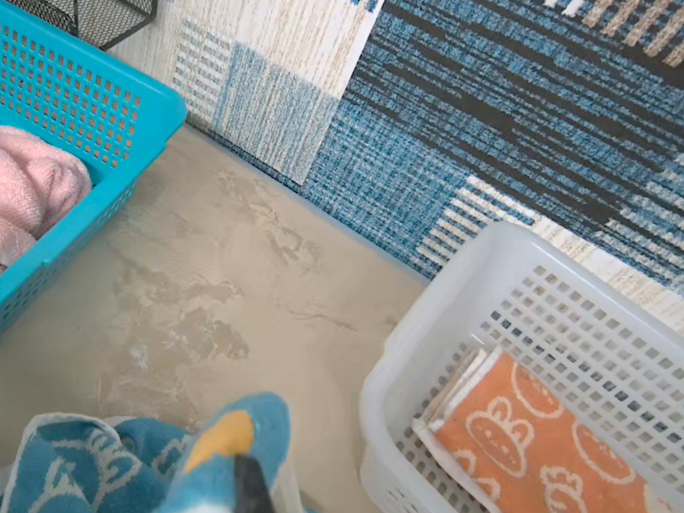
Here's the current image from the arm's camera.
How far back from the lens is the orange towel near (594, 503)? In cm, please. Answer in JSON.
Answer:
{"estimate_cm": 43.6}
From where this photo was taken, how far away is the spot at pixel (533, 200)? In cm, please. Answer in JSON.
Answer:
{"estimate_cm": 49.6}
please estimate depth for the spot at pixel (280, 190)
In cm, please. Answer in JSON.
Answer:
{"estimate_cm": 54.0}
